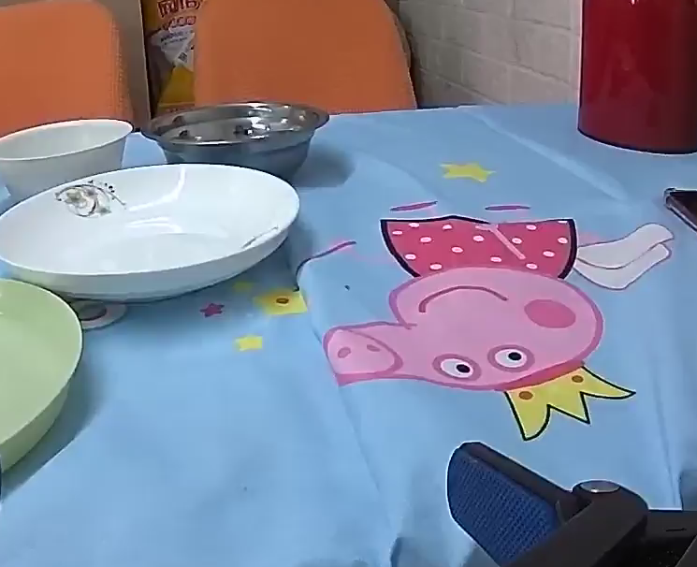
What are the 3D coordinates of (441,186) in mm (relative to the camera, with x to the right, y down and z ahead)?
(69, -71, 511)

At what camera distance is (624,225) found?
438mm

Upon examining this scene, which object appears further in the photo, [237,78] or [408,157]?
[237,78]

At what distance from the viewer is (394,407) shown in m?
0.261

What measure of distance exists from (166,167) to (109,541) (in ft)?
1.023

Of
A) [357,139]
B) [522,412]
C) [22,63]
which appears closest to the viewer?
[522,412]

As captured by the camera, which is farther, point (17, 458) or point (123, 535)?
point (17, 458)

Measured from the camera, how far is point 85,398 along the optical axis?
0.266 metres

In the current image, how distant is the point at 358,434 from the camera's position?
25.0 centimetres

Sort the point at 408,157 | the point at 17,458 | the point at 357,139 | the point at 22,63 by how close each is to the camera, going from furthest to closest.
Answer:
the point at 22,63
the point at 357,139
the point at 408,157
the point at 17,458

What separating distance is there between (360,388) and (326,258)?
0.401 feet

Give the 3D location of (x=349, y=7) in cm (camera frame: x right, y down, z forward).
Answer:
(1.3, -47.3, 113.9)

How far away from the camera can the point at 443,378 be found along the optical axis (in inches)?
11.10

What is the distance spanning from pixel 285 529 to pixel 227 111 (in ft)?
1.430

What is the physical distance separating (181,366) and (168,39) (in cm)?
125.3

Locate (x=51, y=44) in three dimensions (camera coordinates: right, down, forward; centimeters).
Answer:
(-46.5, -38.8, 100.1)

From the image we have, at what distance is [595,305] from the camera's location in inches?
13.35

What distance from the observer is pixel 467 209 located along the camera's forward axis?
466 millimetres

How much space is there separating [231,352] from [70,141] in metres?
0.323

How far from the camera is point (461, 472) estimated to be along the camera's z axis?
13.1 centimetres

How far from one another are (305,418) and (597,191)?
0.337 meters

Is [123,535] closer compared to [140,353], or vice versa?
[123,535]

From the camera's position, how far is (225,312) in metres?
0.335
